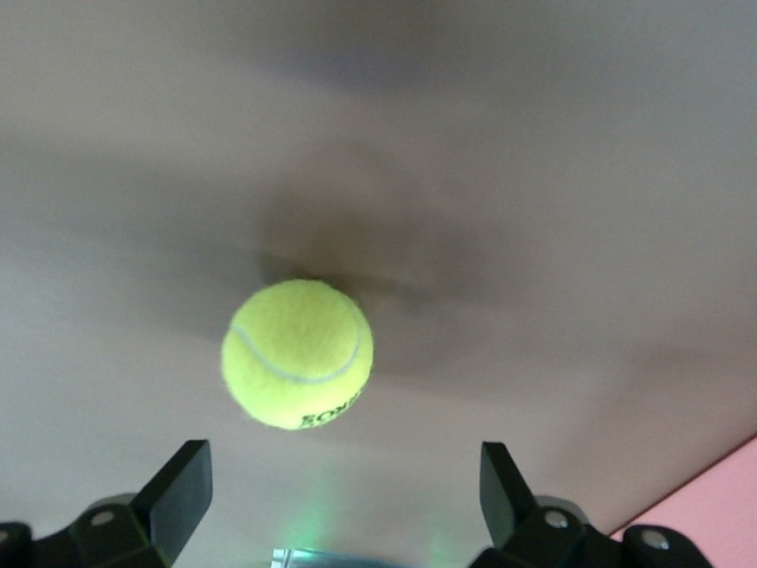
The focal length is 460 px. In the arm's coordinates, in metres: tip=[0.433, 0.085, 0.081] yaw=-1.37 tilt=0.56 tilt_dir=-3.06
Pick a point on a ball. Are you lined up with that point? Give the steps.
Ball: at (298, 354)
Going straight down, the gripper lands at: (361, 366)
Gap right in the picture ≈ -0.023 m
Gap up in the picture ≈ 0.015 m
Picture right, in the arm's axes = (cos(yaw), sin(yaw)) = (cos(-1.37), sin(-1.37)) = (0.199, -0.980)
Picture up, in the arm's axes = (-sin(yaw), cos(yaw)) = (0.980, 0.199)
Move = gap right × picture right + gap up × picture up = -0.023 × (0.199, -0.980) + 0.015 × (0.980, 0.199) = (0.010, 0.026) m
Goal = tip + move = (0.433, 0.085) + (0.010, 0.026) = (0.443, 0.111) m
Distance to move = √(0.010² + 0.026²) = 0.028 m
Lined up (within 0.02 m)? 0.028 ≥ 0.02, so no
